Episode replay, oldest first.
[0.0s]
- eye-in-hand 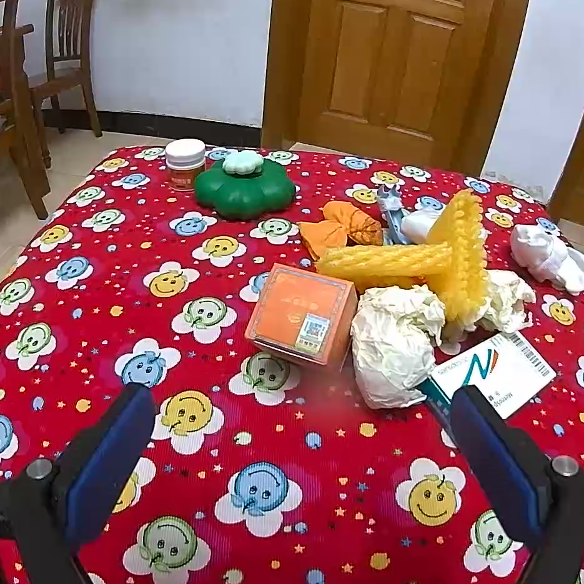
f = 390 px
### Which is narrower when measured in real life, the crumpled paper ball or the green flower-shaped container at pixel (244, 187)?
The crumpled paper ball

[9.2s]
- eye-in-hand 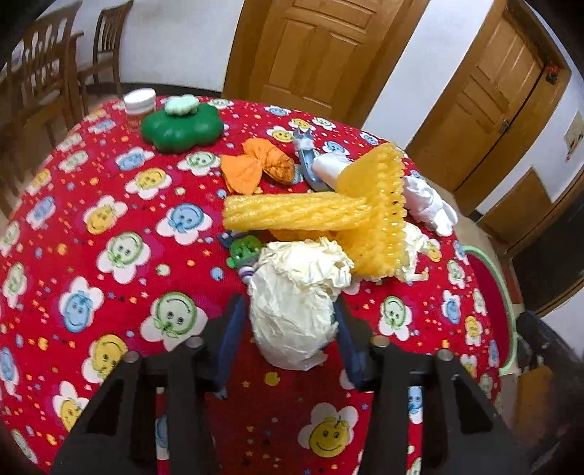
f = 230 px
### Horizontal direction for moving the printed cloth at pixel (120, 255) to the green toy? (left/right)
Right

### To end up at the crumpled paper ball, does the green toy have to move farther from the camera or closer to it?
Closer

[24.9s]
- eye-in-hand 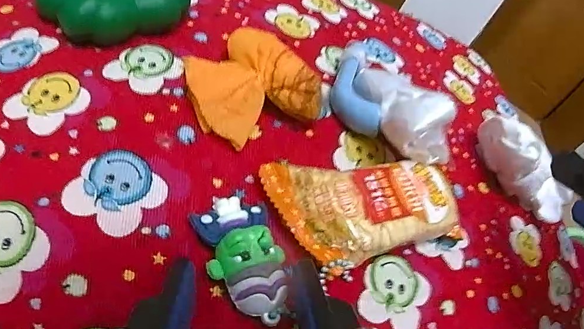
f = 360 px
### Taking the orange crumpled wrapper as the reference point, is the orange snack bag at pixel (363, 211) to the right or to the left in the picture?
Right

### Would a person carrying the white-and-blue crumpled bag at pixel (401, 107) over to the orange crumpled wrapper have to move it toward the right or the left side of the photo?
Left

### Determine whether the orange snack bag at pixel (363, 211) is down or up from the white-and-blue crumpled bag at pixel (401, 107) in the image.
Down

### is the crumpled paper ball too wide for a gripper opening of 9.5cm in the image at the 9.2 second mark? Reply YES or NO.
NO

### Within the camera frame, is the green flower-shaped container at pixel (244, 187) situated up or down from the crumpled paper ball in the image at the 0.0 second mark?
Up

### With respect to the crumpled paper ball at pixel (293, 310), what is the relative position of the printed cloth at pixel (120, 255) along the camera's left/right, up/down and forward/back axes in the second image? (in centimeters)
11.7cm left, 1.9cm up and 3.0cm forward

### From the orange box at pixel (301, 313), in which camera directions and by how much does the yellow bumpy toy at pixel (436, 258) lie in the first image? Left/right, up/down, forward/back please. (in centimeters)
7.6cm right, 2.9cm up and 2.3cm forward

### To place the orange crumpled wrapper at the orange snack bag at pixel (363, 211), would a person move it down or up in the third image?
Down

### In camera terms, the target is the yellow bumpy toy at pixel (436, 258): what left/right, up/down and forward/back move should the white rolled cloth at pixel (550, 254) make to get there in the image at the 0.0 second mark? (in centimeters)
14.1cm left, 1.0cm down and 7.7cm back

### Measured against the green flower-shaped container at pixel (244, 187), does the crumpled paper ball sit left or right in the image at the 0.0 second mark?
Right

